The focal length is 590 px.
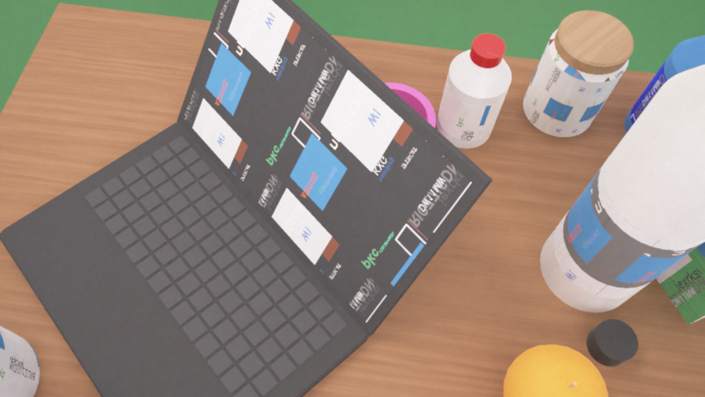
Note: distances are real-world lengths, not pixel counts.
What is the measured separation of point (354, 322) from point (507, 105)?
0.30 meters

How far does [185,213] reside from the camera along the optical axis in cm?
56.4

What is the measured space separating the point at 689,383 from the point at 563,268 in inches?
5.79

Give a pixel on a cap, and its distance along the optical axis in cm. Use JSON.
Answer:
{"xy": [612, 343], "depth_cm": 50.3}

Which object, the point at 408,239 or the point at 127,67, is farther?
the point at 127,67

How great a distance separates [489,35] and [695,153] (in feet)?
0.80

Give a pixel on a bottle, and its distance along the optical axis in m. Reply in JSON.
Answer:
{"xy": [474, 92], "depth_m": 0.545}

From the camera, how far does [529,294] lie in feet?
1.79

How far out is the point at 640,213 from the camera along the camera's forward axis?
394mm

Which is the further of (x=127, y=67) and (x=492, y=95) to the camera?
(x=127, y=67)

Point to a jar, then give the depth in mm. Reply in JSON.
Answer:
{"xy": [577, 72], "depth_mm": 545}

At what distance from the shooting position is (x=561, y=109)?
0.59m

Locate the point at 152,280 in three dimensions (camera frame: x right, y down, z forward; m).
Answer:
(-0.181, 0.074, 0.531)

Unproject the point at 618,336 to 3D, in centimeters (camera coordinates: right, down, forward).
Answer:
(22.9, 11.9, 50.6)

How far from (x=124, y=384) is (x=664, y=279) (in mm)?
488

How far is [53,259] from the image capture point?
1.772 ft

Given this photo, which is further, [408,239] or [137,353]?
[137,353]

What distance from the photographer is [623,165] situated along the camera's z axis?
1.296ft

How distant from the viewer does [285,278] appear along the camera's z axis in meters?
0.54

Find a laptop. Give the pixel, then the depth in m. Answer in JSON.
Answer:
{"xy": [249, 221], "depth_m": 0.561}

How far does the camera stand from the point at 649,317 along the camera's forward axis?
21.15 inches
